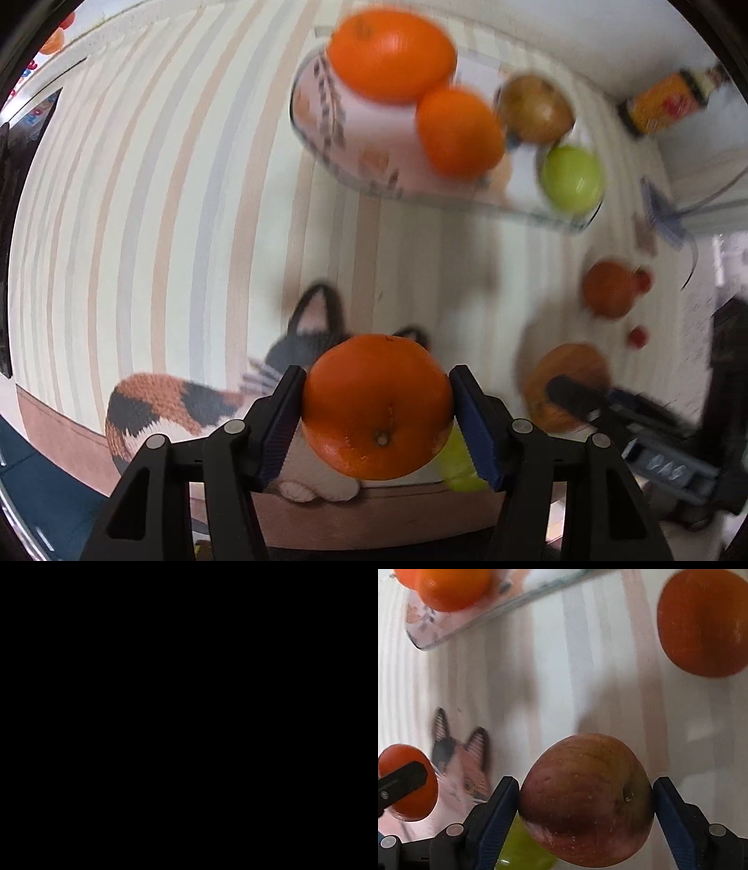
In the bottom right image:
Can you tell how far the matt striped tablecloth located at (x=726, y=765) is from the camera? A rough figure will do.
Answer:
0.12 m
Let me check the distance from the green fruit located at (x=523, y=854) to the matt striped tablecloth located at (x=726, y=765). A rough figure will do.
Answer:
0.14 m
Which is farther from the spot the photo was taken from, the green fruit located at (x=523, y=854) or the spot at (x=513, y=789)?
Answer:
the green fruit located at (x=523, y=854)
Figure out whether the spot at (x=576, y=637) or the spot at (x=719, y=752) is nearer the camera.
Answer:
the spot at (x=719, y=752)
